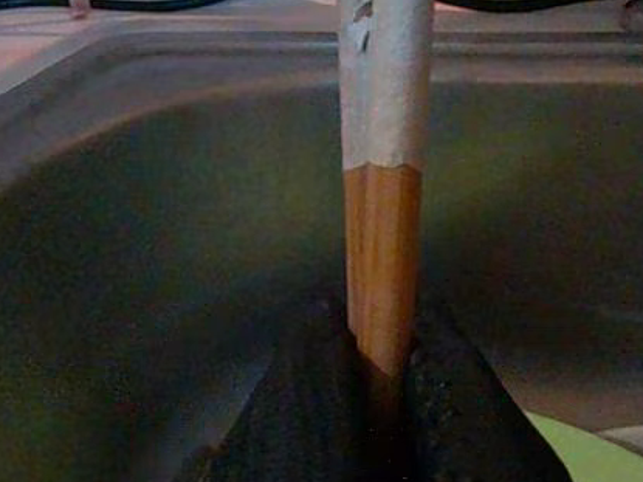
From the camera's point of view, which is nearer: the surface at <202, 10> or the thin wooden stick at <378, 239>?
thin wooden stick at <378, 239>
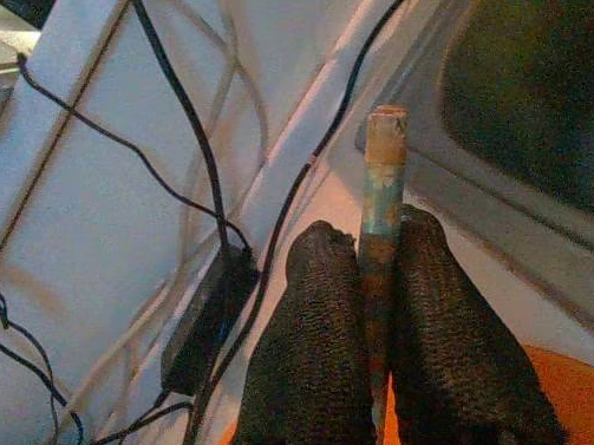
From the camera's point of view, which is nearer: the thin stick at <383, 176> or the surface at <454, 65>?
thin stick at <383, 176>
